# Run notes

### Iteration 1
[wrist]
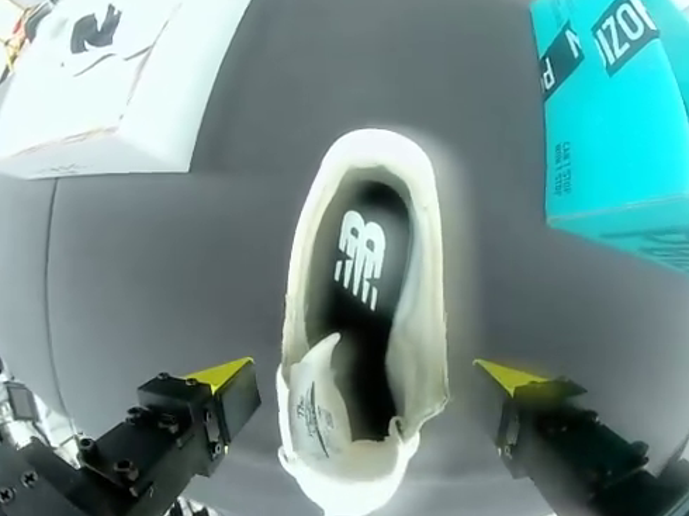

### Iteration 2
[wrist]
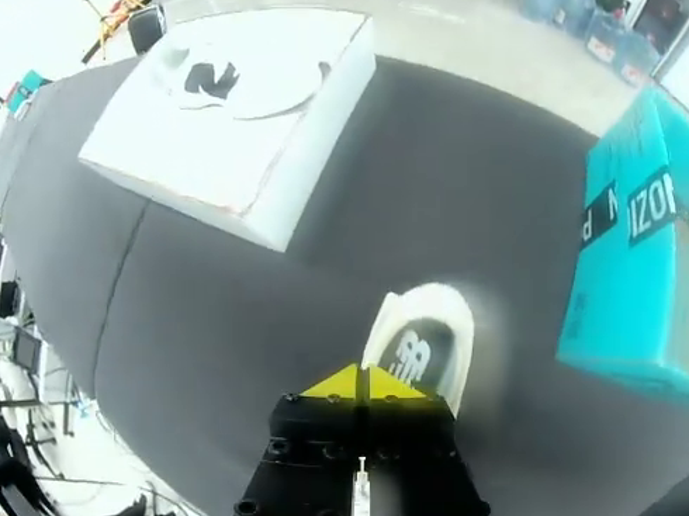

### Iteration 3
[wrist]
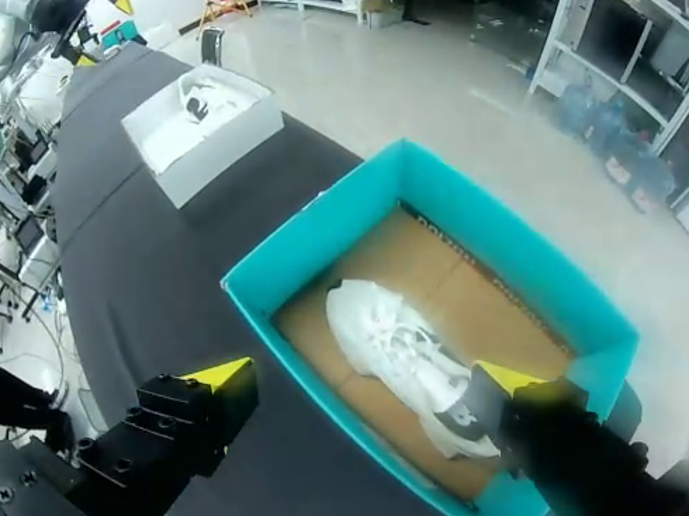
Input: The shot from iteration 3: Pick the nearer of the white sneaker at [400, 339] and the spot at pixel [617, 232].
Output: white sneaker at [400, 339]
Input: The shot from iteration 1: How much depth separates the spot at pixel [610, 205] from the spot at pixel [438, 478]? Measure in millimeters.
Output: 93
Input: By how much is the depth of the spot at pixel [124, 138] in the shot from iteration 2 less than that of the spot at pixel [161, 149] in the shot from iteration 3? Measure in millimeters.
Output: 256
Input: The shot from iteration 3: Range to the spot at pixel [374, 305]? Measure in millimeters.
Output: 336
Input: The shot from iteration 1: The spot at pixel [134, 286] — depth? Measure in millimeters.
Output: 238
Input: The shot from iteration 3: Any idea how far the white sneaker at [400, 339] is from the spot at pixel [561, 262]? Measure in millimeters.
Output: 205
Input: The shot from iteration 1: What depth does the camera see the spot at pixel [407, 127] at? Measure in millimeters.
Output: 221
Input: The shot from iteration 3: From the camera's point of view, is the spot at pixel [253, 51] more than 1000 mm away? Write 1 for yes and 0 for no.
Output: 1
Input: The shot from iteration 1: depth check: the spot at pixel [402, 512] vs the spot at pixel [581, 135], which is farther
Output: spot at pixel [402, 512]
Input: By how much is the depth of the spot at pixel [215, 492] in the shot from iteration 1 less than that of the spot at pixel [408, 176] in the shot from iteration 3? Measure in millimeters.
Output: 171
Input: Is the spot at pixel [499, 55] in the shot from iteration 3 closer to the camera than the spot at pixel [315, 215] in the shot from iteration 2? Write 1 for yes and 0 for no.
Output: 0
